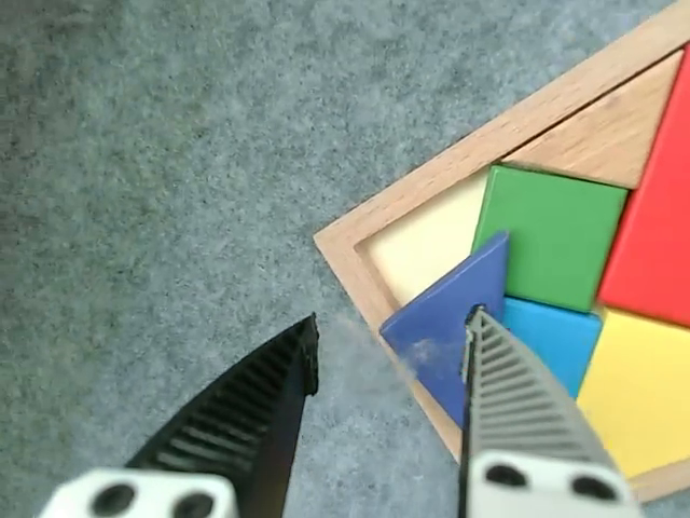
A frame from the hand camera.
Query: Which is nearer to the camera, would you say: the natural wood triangle located at (604, 136) or the tray floor located at (422, 239)?
Result: The natural wood triangle
Query: Which is closer to where the photo was taken from, the green square located at (553, 232) or the spot at (79, 319)?
Result: The green square located at (553, 232)
Query: Distance of the green square located at (553, 232) relative to the natural wood triangle located at (604, 136)? Measure in cm. No need to be exact.
Result: 3 cm
Query: Find the distance between the spot at (340, 178) and the camera. Measure in cm. No need to be exact.
Result: 16 cm
Query: Quick one: how much further out is the spot at (317, 491) than the spot at (514, 345)? Measure in cm. No need to be exact.
Result: 8 cm
Query: Tell me how far it is between the tray floor located at (422, 239) and the spot at (317, 491). Measure in cm. No need to be exact.
Result: 11 cm
Query: distance from camera to the spot at (161, 280)? Measure in cm. No need to be exact.
Result: 18 cm
Query: Could you work out the distance between the spot at (440, 260) and the spot at (372, 235)? Measure in cm. No need to be exact.
Result: 2 cm
